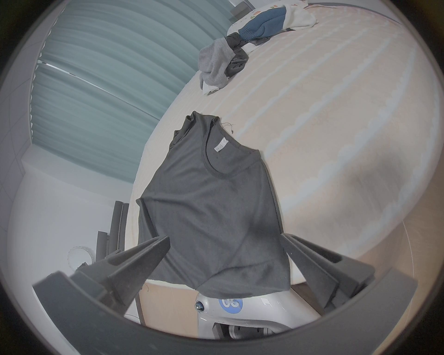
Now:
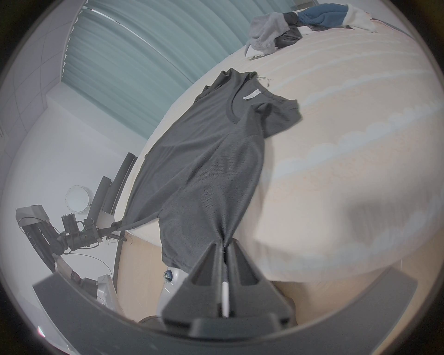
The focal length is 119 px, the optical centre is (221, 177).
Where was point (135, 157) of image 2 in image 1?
[125, 204]
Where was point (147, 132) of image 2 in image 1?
[129, 175]
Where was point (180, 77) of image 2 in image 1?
[146, 116]
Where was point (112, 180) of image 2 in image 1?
[108, 233]
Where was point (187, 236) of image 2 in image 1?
[212, 278]
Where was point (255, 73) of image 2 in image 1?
[218, 118]
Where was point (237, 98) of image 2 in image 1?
[209, 147]
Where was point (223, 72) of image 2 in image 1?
[187, 117]
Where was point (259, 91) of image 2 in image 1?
[226, 140]
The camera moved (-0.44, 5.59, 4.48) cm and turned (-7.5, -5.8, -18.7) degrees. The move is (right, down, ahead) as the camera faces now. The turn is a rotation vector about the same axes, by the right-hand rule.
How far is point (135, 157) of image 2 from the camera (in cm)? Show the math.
Same point in image 1: (125, 204)
Lens distortion: too large to triangulate
Depth by eye ≈ 200.4 cm
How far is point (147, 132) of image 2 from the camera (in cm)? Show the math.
Same point in image 1: (129, 175)
Lens distortion: too large to triangulate
Depth by eye ≈ 214.3 cm
